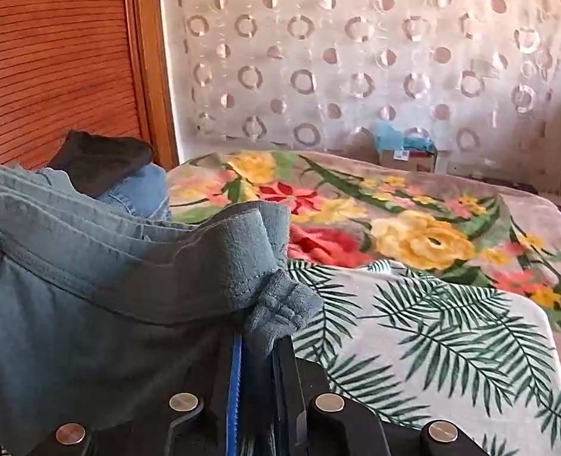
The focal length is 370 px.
Compared with pixel <249, 55>, is pixel <416, 298> farther from the camera? True or false?

False.

Roughly how far is pixel <380, 438> from pixel <249, 55> in the actual scene?

2.15 meters.

How much farther away does pixel <370, 0> sit than pixel <380, 438>?

1.54 meters.

Depth reading at pixel <421, 1>?

1.53 meters.

So how far away from us is pixel <171, 193> in this picture?

1.13 meters.

